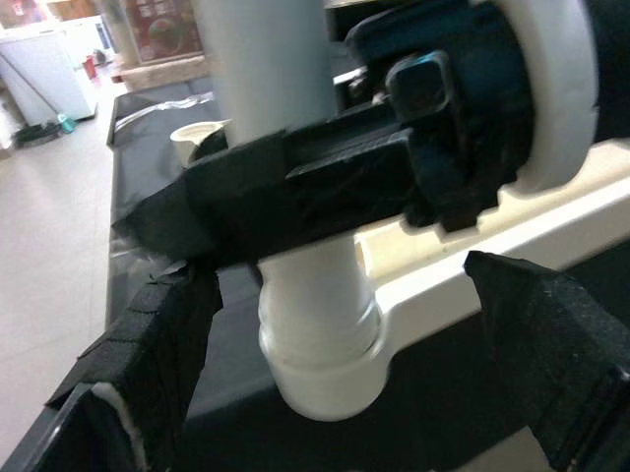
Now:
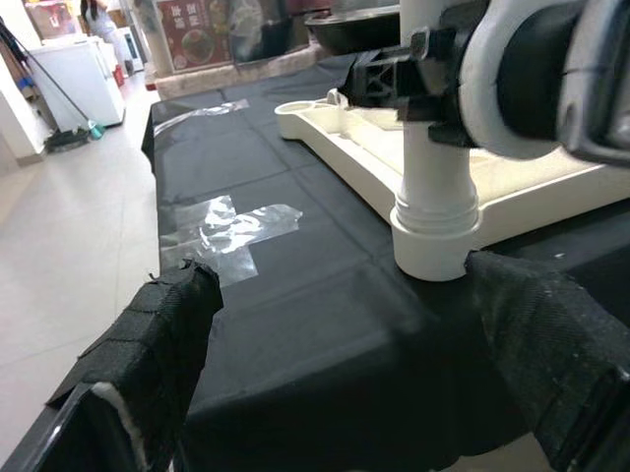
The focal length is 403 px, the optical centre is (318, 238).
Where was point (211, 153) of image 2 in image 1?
[172, 150]
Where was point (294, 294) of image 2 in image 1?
[246, 300]
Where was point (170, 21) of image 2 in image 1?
[135, 9]
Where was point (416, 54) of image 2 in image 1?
moved
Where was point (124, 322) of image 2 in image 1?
on the gripper
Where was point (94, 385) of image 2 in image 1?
on the gripper
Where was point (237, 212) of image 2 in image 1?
hidden
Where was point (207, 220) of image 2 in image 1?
hidden
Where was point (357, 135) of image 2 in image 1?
hidden
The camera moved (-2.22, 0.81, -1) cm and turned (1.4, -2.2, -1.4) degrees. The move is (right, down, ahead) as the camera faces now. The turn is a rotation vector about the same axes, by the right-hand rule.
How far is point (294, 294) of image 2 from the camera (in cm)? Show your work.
Same point in image 1: (246, 300)
Lens distortion: small
With the camera's turn undone = (246, 300) rotated by (-1.4, 2.2, 1.4) degrees = (260, 308)
Disparity in x = 260 - 294 = -34 px
Pixels from centre = 260 - 318 = -58 px
Depth = (focal length * move right - pixels from centre * move ahead) / disparity = (403 * (-2.22) - (-58) * (-1)) / (-34) = (-894.66 - 58) / (-34) = -952.66 / (-34) = 28.0 cm
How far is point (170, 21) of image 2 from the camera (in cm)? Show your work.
Same point in image 1: (135, 9)
Lens distortion: small
With the camera's turn undone = (135, 9) rotated by (-1.4, 2.2, 1.4) degrees = (161, 21)
Disparity in x = 161 - 170 = -9 px, too small to triangulate
Depth: about 112.3 cm
